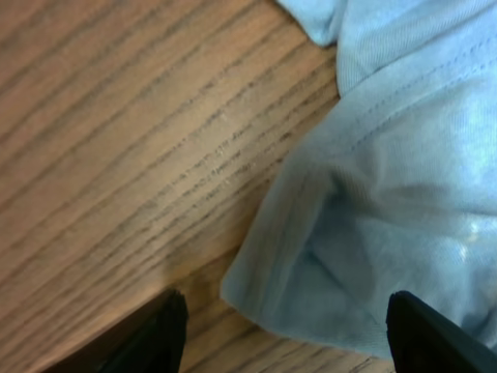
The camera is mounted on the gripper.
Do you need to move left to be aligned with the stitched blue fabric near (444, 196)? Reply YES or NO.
NO
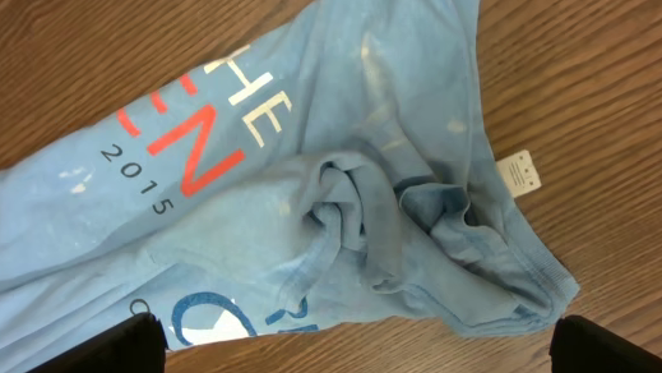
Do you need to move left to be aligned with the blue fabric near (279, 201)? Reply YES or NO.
YES
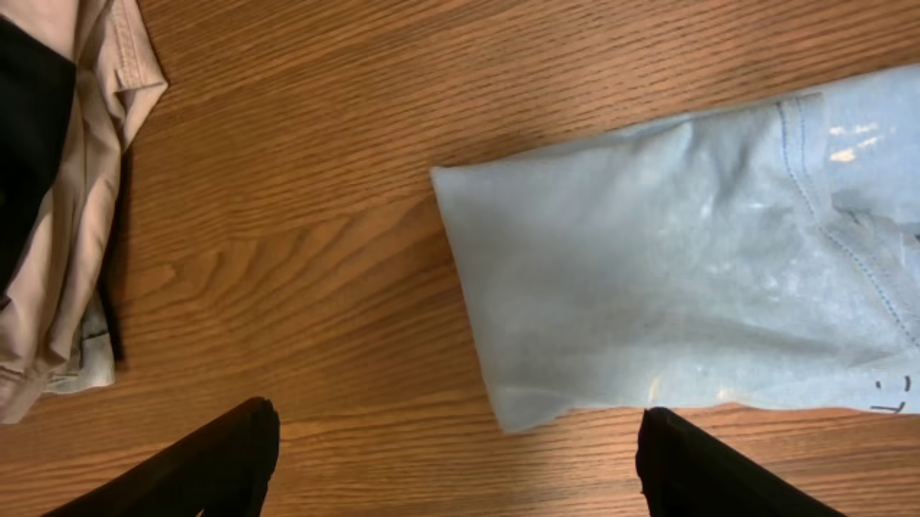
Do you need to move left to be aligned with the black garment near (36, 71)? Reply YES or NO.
YES
